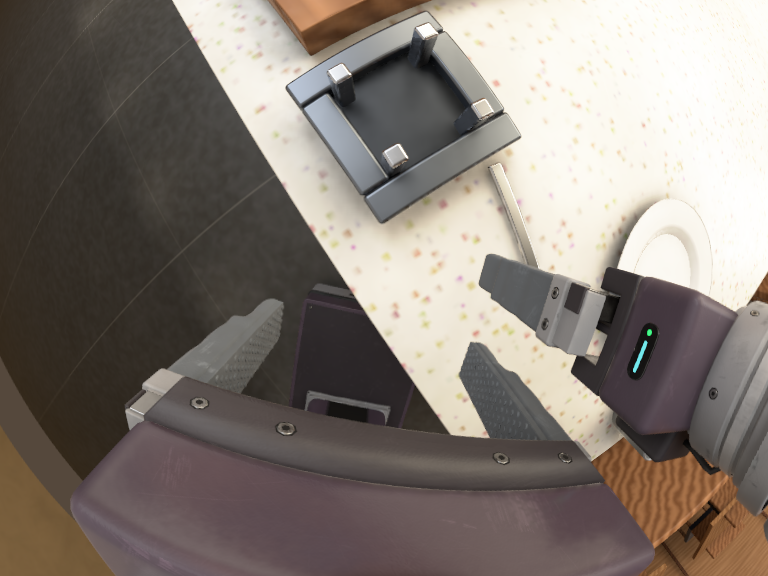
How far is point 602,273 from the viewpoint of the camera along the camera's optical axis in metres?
0.34

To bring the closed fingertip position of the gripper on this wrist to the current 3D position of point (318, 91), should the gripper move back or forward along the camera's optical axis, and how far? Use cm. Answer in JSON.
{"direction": "forward", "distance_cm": 5.8}

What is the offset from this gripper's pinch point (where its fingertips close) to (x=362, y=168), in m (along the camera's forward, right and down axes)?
(0.075, -0.013, -0.133)

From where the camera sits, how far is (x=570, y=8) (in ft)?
0.85

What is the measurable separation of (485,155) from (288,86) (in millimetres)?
188

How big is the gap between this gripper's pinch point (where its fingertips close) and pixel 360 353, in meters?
0.79

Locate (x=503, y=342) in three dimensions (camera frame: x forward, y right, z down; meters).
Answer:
(0.357, 0.142, 0.065)

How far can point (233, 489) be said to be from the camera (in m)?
0.04

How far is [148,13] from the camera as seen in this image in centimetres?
81.7

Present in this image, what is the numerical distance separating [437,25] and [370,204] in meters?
0.19

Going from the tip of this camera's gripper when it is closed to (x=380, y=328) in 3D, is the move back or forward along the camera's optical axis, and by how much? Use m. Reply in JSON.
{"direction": "forward", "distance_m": 0.165}

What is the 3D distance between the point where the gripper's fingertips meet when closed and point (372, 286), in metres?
0.16

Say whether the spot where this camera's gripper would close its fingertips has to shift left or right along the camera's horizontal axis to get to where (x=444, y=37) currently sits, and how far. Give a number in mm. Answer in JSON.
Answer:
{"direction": "right", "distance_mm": 62}

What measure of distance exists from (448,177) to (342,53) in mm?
152

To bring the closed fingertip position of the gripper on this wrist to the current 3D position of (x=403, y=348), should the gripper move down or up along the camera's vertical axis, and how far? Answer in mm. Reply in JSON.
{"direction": "down", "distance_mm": 37}

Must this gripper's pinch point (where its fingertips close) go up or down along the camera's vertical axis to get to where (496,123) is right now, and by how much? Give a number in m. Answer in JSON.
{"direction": "up", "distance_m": 0.180}

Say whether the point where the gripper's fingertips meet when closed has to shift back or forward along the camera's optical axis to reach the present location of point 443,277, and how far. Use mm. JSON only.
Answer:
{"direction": "forward", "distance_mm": 154}

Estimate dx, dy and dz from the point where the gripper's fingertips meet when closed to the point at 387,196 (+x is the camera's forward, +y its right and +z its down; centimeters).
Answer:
(8.1, 0.8, -10.9)

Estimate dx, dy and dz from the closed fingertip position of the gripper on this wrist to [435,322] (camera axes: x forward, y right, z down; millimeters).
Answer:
(165, 62, 7)

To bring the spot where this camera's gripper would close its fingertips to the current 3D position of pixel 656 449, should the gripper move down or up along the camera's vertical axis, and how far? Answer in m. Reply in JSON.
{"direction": "down", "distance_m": 0.036}
